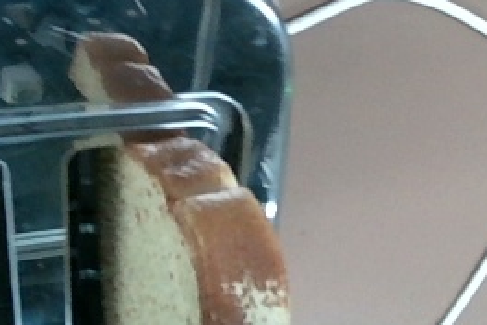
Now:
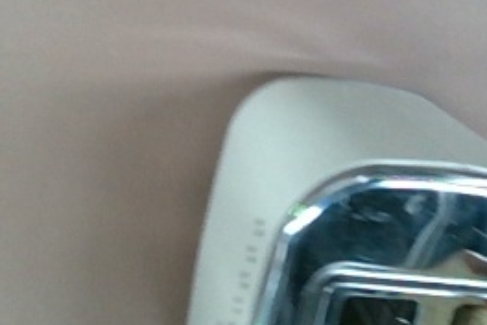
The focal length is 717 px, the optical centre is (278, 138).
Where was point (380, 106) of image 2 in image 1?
out of view
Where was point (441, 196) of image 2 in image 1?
out of view
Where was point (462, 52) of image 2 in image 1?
out of view
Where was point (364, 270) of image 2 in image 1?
out of view
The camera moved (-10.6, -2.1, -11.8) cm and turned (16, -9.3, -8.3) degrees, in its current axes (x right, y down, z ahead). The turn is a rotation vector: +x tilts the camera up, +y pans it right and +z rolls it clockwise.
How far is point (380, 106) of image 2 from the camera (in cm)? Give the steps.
Same point in image 1: out of view, so can't triangulate
Depth ≈ 38.5 cm
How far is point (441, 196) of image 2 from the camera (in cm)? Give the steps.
Same point in image 1: out of view, so can't triangulate
Depth ≈ 29.0 cm
